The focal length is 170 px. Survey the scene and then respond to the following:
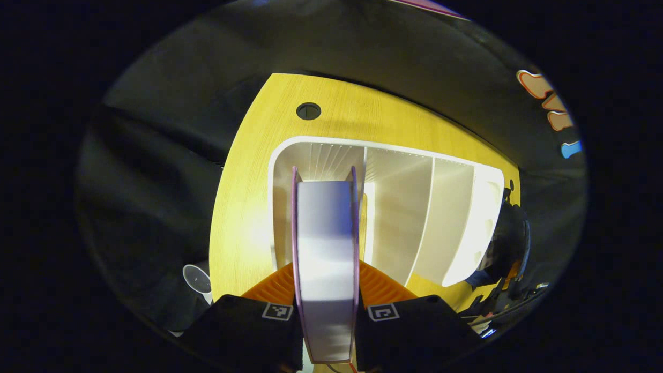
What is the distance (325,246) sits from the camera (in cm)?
9.7

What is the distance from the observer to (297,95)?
12.99 inches

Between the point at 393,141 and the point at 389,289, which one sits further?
the point at 393,141

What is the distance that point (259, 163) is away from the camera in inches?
12.02

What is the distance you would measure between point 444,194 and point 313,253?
24.7 centimetres

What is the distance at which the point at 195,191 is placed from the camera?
1.620 ft

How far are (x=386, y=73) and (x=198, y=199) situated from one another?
2.441 feet

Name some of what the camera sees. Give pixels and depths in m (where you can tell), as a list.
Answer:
- clear plastic cup (197,279)
- book (326,253): 0.095 m
- yellow wooden table (244,210): 0.294 m
- white bookshelf (416,210)

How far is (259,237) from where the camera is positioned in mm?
294

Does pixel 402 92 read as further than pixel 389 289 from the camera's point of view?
Yes

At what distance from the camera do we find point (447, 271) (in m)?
0.20

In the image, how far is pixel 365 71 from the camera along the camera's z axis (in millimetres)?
268

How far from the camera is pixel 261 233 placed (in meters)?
0.29

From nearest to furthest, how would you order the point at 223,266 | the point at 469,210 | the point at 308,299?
the point at 308,299 < the point at 469,210 < the point at 223,266

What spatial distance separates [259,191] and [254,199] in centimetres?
2.0

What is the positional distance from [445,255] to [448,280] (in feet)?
0.18

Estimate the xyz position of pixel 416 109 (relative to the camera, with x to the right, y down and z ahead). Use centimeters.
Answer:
(22.5, -23.3, 37.1)

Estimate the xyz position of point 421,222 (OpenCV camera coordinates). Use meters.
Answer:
(0.109, 0.048, 0.183)
